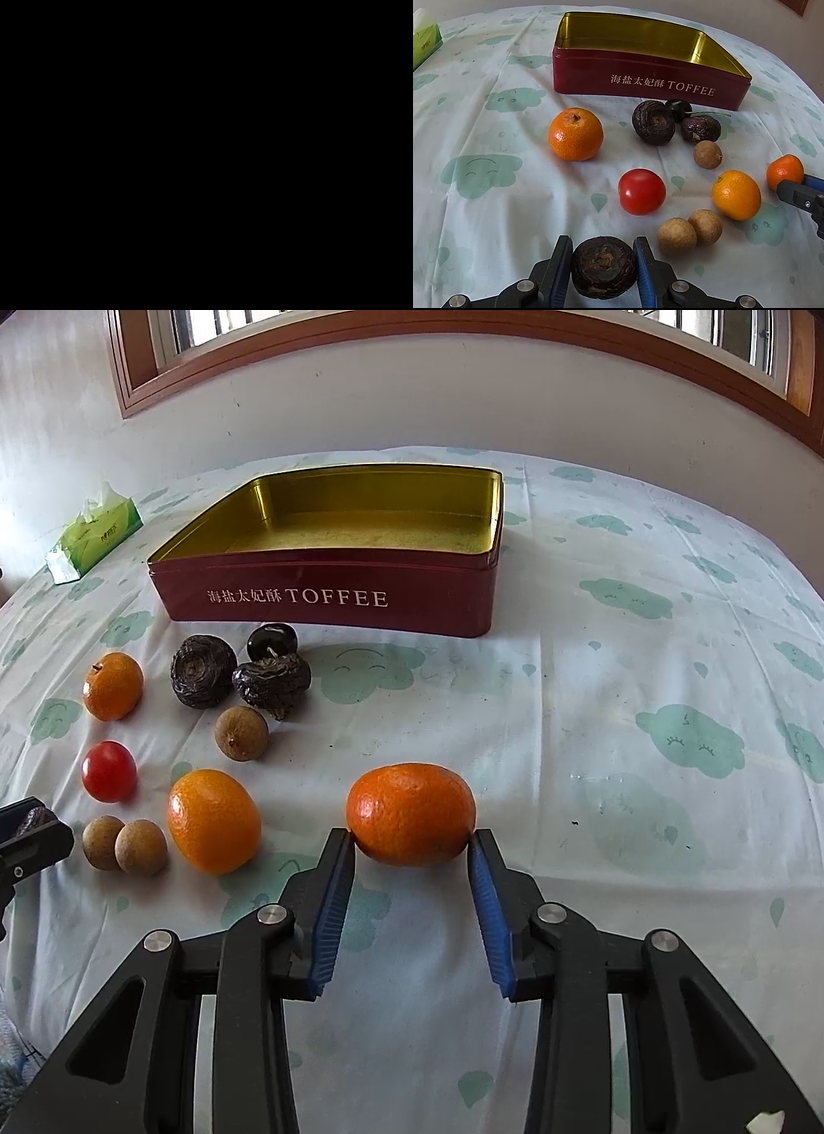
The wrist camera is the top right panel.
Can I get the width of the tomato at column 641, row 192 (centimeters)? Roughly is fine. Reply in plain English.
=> Width-wise, the tomato at column 641, row 192 comes in at 3 centimeters.
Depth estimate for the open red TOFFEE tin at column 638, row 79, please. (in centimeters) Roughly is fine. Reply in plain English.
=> The z-distance from the camera to the open red TOFFEE tin at column 638, row 79 is 21 centimeters.
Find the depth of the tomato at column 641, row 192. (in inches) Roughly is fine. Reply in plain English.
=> The tomato at column 641, row 192 lies at roughly 5 inches from the camera.
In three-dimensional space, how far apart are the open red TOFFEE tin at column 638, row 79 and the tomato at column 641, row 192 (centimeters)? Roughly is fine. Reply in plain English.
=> Taking depth into account, the open red TOFFEE tin at column 638, row 79 and the tomato at column 641, row 192 are 13 centimeters apart.
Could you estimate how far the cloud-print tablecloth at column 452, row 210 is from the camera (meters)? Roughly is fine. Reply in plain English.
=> The cloud-print tablecloth at column 452, row 210 appears at a camera distance of 0.14 meters.
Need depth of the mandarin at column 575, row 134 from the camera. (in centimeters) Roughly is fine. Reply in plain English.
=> The depth of the mandarin at column 575, row 134 is 15 centimeters.
